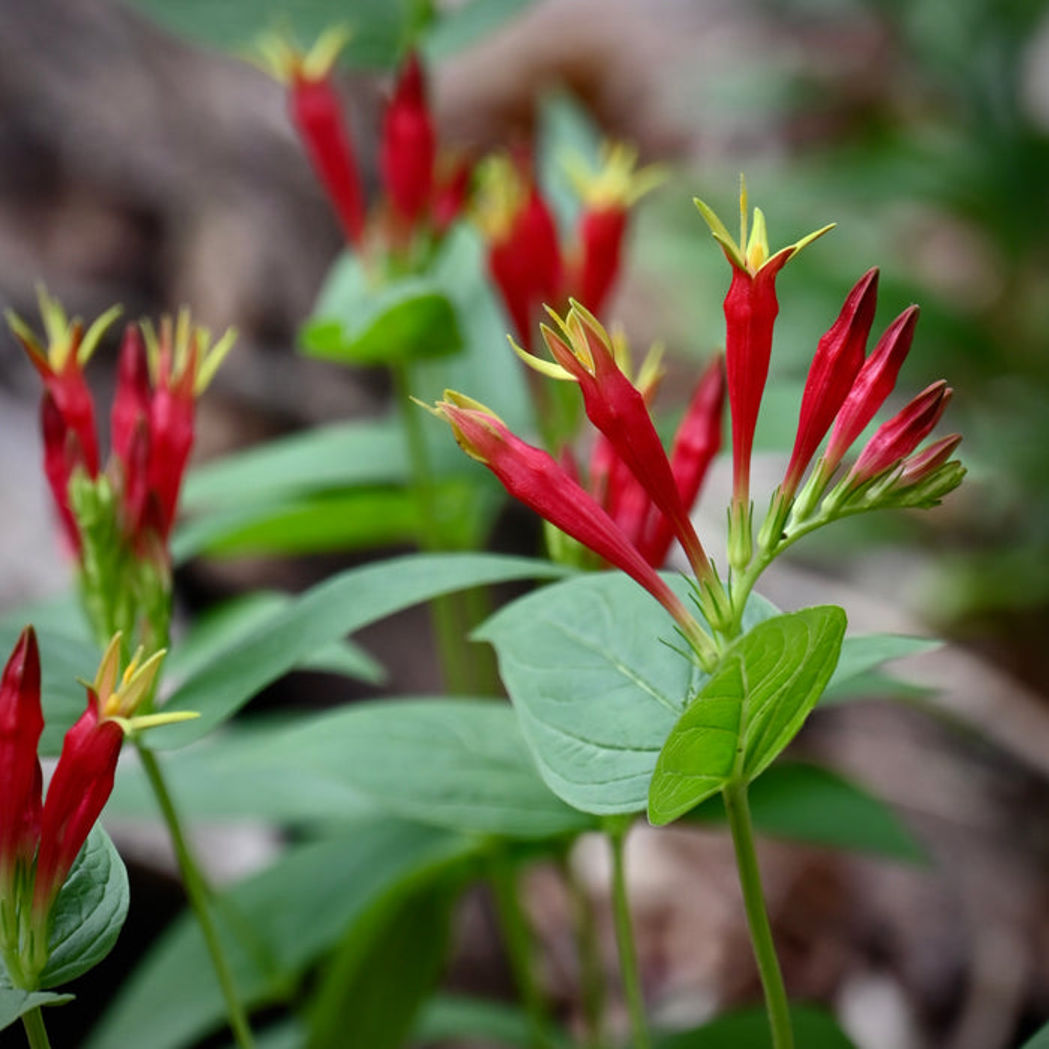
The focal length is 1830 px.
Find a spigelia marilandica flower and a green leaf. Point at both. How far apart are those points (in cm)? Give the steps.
Spigelia marilandica flower: pixel (747, 345), depth ≈ 20.2 cm
Green leaf: pixel (328, 627), depth ≈ 22.1 cm
Difference in the image plane ≈ 5.8 cm
Depth difference = 22.1 − 20.2 = 1.9 cm
Straight-line distance = √(difference in the image plane² + depth difference²) = √(5.8² + 1.9²) = 6.1 cm
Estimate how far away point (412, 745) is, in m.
0.253
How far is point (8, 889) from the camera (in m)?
0.200
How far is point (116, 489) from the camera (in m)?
0.246
